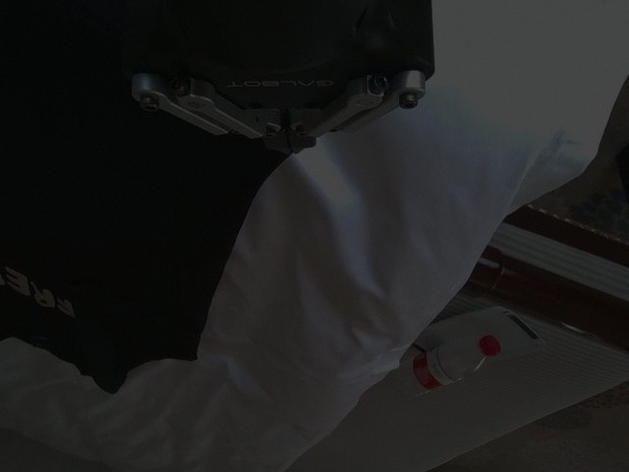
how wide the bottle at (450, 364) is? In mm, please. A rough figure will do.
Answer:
62 mm
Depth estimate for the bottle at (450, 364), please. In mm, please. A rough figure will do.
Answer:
650 mm
